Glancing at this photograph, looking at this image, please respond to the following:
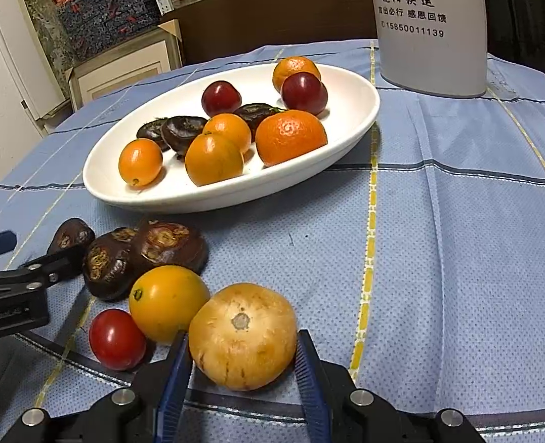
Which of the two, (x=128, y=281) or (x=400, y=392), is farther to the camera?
(x=128, y=281)

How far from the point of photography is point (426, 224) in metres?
0.16

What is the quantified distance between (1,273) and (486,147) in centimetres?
34.2

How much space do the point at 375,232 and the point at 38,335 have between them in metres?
0.22

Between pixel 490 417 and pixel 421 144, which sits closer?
pixel 490 417

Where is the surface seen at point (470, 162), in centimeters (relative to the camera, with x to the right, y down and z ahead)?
(14.9, -4.8, 19.7)

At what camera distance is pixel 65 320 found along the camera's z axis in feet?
0.52

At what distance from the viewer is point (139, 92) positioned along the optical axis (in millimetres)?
524

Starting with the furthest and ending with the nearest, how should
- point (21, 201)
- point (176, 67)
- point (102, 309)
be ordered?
1. point (176, 67)
2. point (21, 201)
3. point (102, 309)

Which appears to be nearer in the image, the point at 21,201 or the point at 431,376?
the point at 431,376

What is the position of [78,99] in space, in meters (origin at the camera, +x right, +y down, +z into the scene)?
(-0.908, -0.625, 1.213)

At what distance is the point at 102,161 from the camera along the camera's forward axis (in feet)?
0.82

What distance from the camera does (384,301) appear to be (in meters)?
0.13

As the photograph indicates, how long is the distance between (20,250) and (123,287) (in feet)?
0.61

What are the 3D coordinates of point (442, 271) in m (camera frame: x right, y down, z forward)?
(0.085, 0.022, 0.138)

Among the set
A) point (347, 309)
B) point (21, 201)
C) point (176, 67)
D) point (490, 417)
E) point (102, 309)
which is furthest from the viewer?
point (176, 67)

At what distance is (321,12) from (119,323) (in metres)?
1.12

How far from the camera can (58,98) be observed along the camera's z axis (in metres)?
1.20

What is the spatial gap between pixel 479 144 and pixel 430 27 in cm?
13.7

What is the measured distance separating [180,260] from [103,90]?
1390 mm

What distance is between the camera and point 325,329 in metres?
0.13

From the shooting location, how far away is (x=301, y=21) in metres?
0.93

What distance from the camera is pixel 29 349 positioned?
5.75 inches
